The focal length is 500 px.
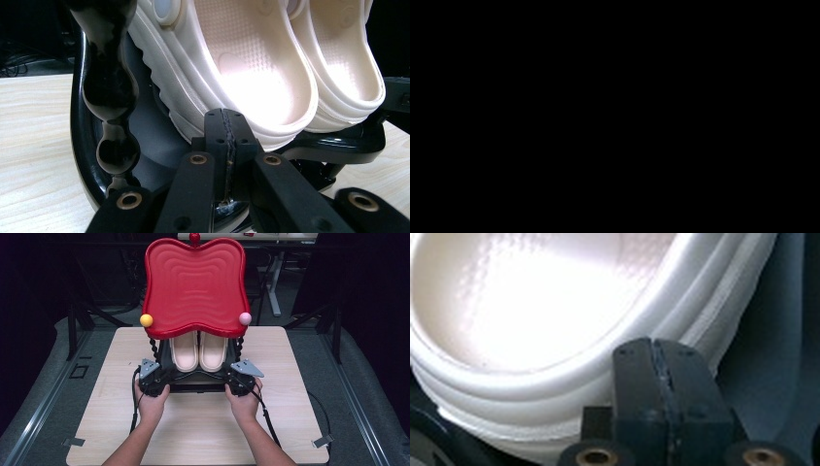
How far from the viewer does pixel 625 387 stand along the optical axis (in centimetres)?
8.7

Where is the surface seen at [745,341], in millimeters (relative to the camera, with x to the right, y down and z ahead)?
(40, -2, 153)

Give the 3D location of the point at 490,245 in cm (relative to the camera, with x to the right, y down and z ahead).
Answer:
(-4.1, -3.4, 16.1)

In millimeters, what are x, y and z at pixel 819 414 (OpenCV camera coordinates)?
(55, 18, 135)

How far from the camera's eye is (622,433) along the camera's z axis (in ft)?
0.258

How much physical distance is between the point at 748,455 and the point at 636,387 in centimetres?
2.3

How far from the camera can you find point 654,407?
0.081 metres

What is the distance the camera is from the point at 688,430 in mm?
77

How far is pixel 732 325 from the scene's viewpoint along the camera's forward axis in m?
0.147

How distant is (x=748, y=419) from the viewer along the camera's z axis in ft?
0.472

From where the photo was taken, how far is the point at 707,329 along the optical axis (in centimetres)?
12.3

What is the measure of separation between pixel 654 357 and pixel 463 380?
6.1 cm

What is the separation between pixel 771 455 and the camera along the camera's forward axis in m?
0.072

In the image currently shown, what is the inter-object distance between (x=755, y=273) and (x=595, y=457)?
96mm

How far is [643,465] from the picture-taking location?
3.12 inches

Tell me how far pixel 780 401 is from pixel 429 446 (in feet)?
0.348
